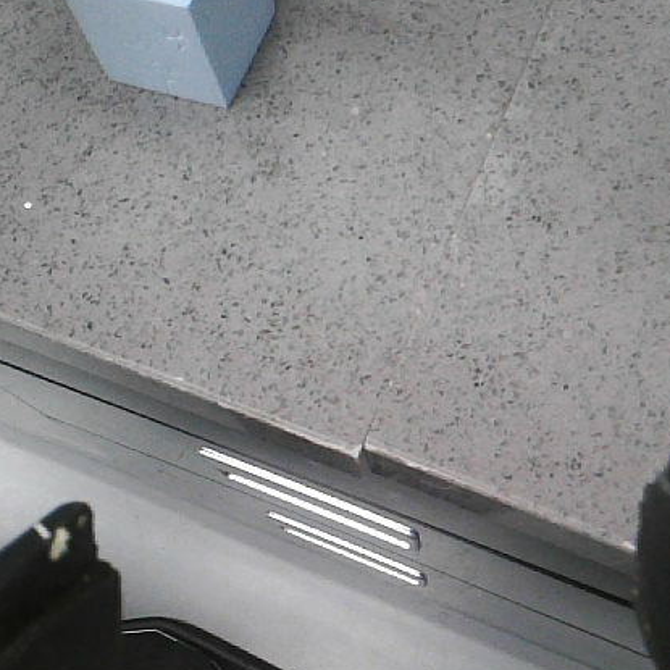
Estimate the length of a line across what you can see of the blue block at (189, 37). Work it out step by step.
Actual size ≈ 7.6 cm
Edges: (86, 37), (263, 37)
Apparent size = 263 - 86 = 177 px
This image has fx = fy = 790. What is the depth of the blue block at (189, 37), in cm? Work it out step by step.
Distance = focal length * actual size / apparent size = 790 * 7.6 / 177 = 33.9 cm
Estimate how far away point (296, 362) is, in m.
0.305
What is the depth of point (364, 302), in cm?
31.3
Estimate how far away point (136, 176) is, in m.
0.346
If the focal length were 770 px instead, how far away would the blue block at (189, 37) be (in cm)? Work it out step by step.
Distance = focal length * actual size / apparent size = 770 * 7.6 / 177 = 33.1 cm
